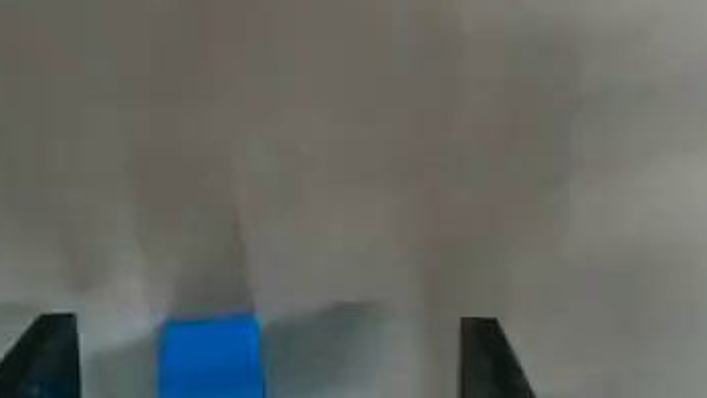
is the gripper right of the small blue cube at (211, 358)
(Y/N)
Y
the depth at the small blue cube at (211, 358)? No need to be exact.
15 centimetres
